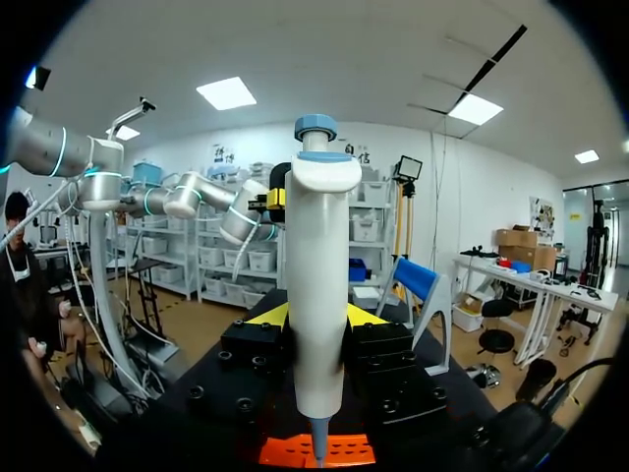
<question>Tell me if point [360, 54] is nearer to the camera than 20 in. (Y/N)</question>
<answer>N</answer>
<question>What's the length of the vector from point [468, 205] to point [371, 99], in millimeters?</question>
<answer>2099 mm</answer>
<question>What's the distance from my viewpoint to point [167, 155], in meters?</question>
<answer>2.958 m</answer>
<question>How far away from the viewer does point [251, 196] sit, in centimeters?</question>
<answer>51.4 cm</answer>
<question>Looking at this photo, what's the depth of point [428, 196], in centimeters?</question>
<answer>263.1 cm</answer>
